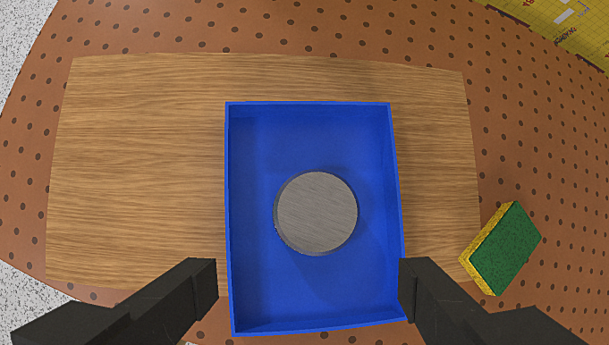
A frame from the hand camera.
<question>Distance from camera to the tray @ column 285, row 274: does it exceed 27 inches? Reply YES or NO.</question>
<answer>NO</answer>
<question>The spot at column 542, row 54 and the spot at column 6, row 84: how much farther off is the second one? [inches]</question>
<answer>Approx. 30.3 inches</answer>
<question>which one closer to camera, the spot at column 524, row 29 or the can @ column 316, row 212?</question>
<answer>The can @ column 316, row 212</answer>
